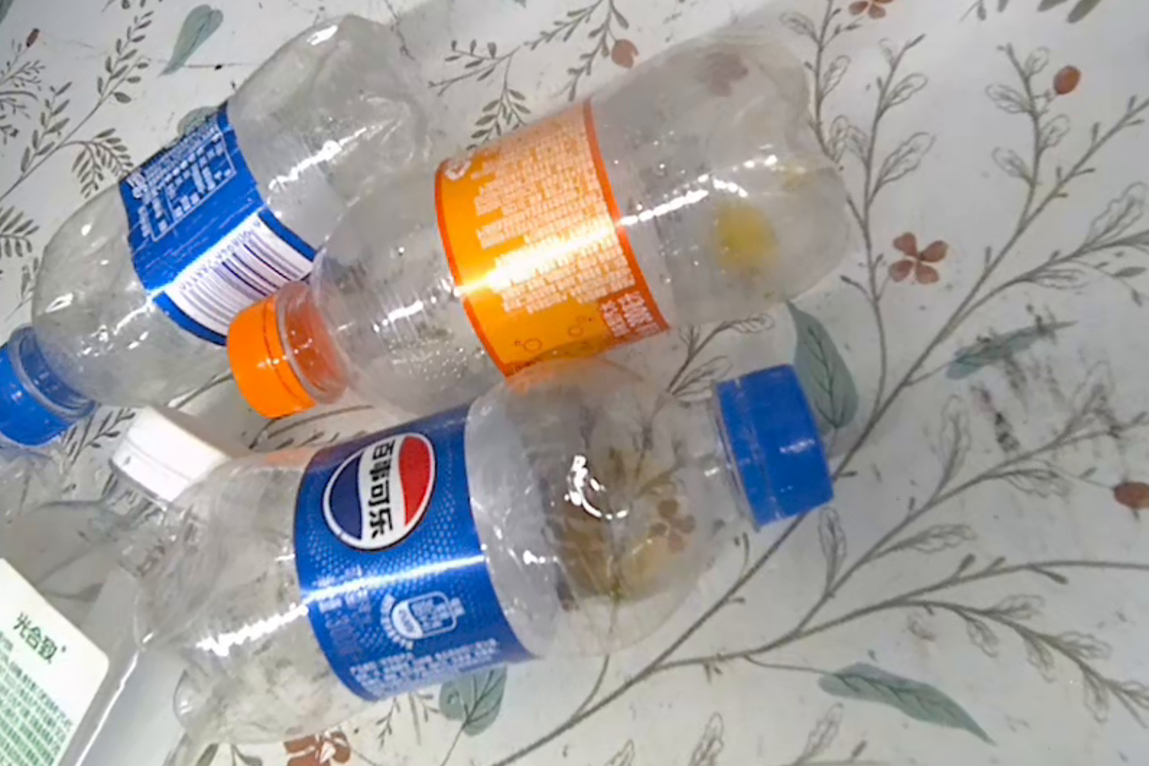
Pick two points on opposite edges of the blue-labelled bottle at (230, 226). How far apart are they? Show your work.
Physical size ≈ 14.8 cm
Edges: (13, 401), (416, 77)
Apparent size = √((416 - 13)² + (401 - 77)²) = 517 px
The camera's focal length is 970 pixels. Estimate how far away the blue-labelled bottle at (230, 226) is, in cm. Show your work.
Distance = focal length × physical size / apparent size = 970 × 14.8 / 517 = 27.8 cm
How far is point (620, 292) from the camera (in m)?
0.22
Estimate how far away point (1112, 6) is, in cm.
25.0
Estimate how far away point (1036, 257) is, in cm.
23.4
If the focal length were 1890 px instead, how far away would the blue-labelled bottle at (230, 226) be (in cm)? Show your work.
Distance = focal length × physical size / apparent size = 1890 × 14.8 / 517 = 54.1 cm
